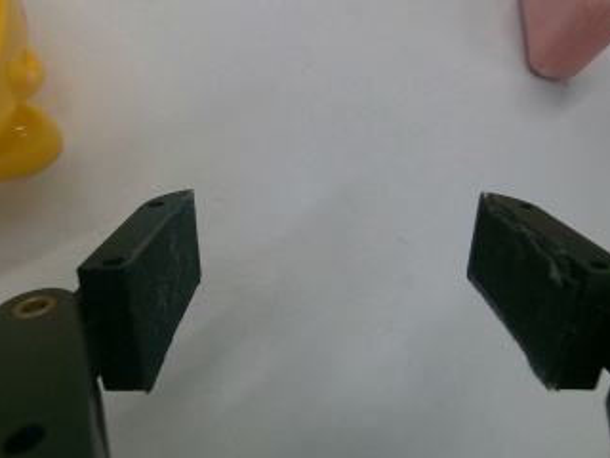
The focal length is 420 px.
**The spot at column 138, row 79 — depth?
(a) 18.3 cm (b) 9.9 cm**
a

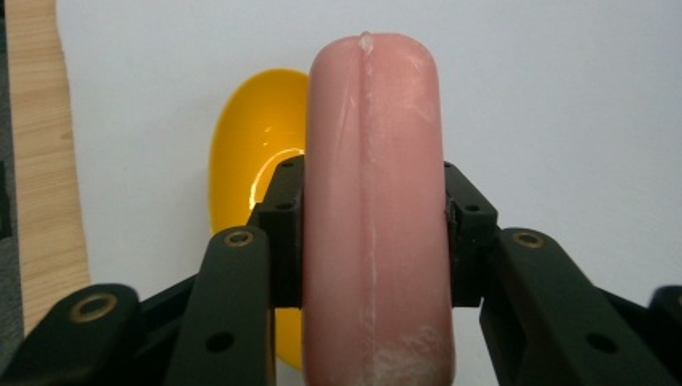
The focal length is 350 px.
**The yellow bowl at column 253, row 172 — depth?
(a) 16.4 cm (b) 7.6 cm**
a

